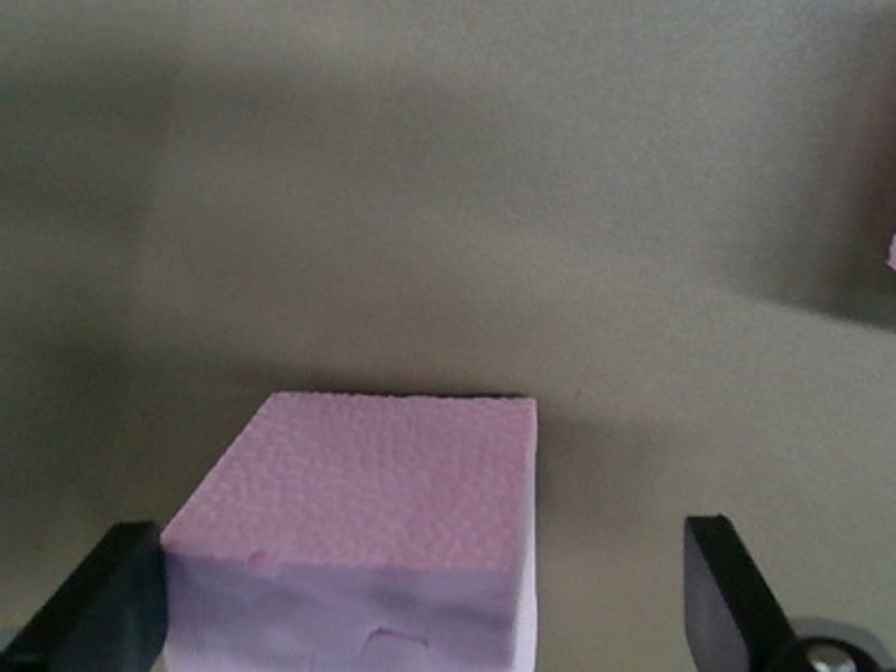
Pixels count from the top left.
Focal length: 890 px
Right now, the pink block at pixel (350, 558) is 30 millimeters from the gripper tips.
